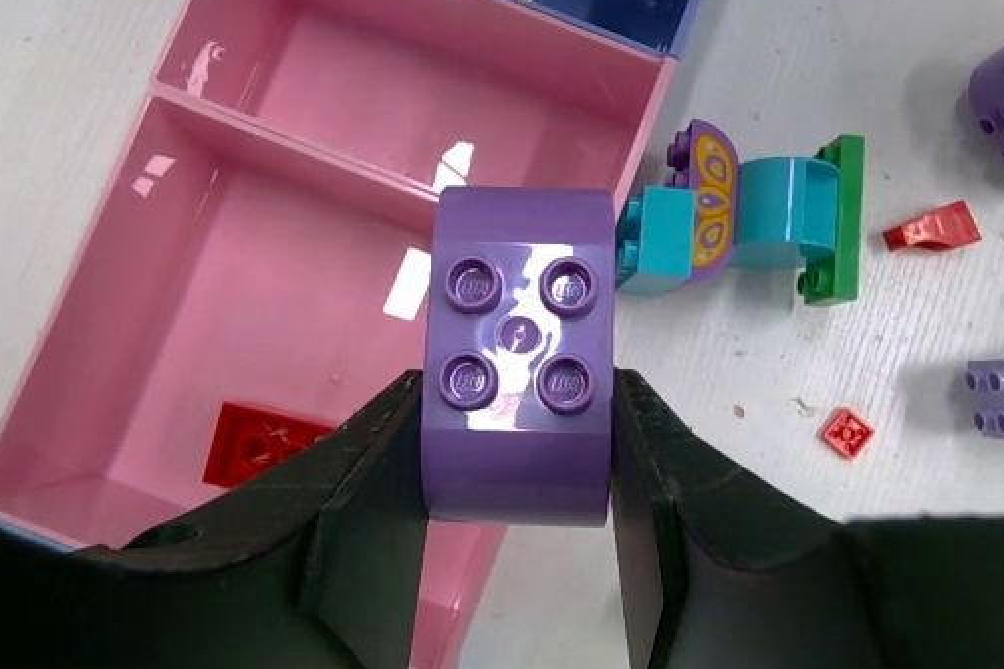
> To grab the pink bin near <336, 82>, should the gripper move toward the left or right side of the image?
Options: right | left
left
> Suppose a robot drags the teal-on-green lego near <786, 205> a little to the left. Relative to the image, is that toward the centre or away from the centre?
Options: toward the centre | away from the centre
toward the centre
